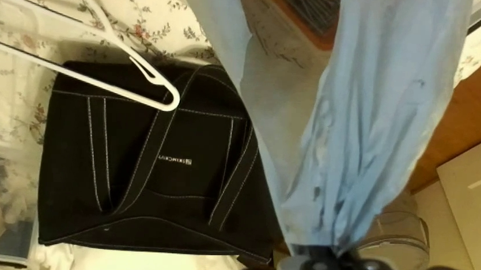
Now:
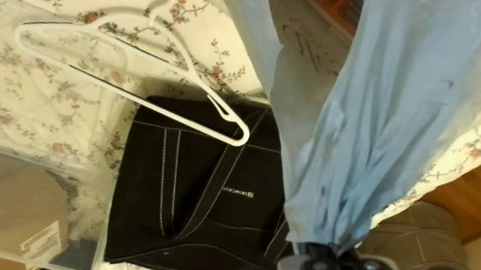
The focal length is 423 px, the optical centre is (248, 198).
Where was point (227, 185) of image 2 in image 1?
[162, 153]
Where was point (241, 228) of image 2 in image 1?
[183, 197]
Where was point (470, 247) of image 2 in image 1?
[419, 196]
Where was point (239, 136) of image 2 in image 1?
[170, 100]
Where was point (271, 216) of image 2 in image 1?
[212, 181]
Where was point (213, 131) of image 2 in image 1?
[141, 97]
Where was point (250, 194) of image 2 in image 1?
[188, 161]
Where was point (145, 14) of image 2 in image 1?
out of view
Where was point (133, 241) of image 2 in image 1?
[68, 220]
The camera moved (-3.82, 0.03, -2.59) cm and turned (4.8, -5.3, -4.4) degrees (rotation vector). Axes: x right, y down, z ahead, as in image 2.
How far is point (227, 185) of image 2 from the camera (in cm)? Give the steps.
Match in image 1: (162, 153)
Lens distortion: small
Without the rotation = (162, 153) rotated by (-4.8, 5.3, 4.4) degrees = (205, 184)
Parallax in x = 205 - 227 = -22 px
Pixels from centre = 205 - 248 = -43 px
Depth = (focal length * move right - pixels from centre * move ahead) / parallax = (423 * (-3.82) - (-43) * (-2.59)) / (-22) = (-1615.86 - 111.37) / (-22) = -1727.23 / (-22) = 78.5 cm
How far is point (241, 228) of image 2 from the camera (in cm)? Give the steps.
Match in image 1: (183, 197)
Lens distortion: small
Without the rotation = (183, 197) rotated by (-4.8, 5.3, 4.4) degrees = (221, 229)
Parallax in x = 221 - 241 = -20 px
Pixels from centre = 221 - 248 = -27 px
Depth = (focal length * move right - pixels from centre * move ahead) / parallax = (423 * (-3.82) - (-27) * (-2.59)) / (-20) = (-1615.86 - 69.93) / (-20) = -1685.79 / (-20) = 84.3 cm
